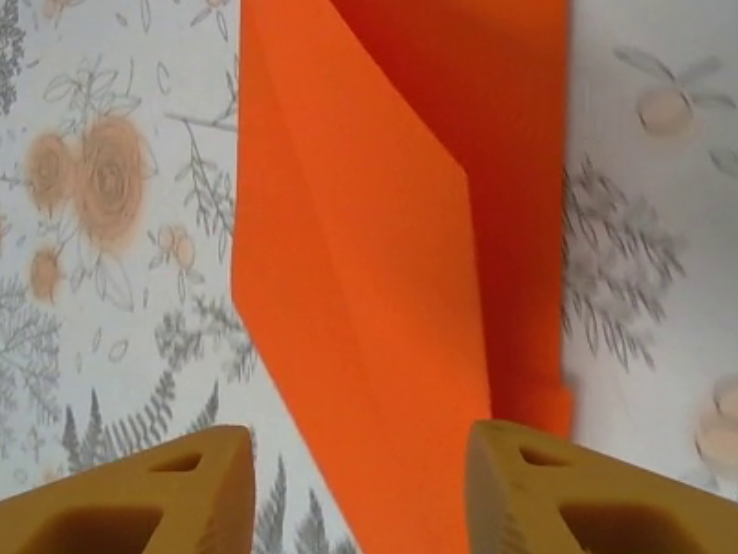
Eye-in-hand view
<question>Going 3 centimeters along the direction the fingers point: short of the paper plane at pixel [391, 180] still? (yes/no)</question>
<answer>yes</answer>
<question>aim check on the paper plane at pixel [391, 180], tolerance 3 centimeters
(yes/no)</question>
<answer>yes</answer>
